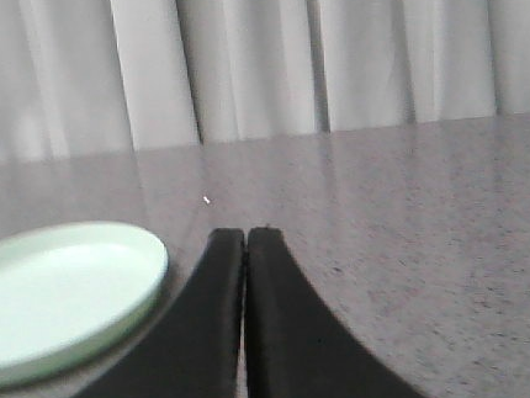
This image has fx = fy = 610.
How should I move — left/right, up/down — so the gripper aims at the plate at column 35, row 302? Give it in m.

0.151 meters to the left and 0.217 meters down

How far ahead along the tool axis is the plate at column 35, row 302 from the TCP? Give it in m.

about 0.272 meters

